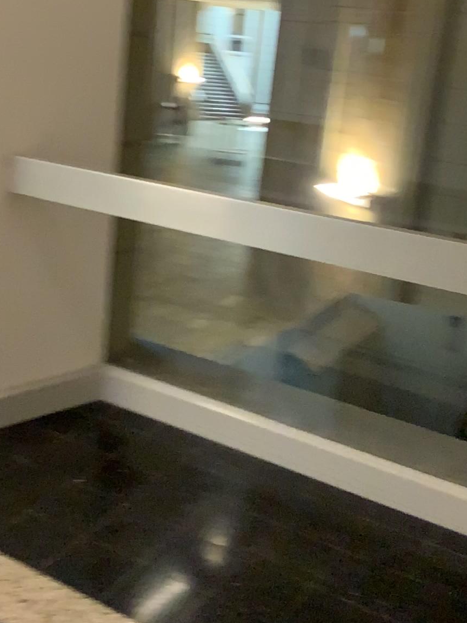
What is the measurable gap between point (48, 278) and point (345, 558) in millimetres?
1351

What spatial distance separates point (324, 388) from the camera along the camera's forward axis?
10.8 feet

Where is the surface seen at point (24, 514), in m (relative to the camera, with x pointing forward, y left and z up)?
(2.52, 0.61, -0.59)

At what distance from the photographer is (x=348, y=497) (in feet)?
9.12

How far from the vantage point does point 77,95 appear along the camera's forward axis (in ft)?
9.36

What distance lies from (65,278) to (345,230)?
121cm

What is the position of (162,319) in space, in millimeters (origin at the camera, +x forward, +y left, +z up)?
(3582, 296, -32)

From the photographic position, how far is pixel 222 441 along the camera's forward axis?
3.01 m

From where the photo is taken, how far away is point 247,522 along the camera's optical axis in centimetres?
261

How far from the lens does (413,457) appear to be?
283 centimetres

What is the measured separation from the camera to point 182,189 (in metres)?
2.50

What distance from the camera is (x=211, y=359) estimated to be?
3.39 metres

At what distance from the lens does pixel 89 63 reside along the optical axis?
2850 mm

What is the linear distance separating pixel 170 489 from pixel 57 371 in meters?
0.69

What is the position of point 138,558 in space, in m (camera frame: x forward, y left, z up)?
(2.38, 0.26, -0.67)
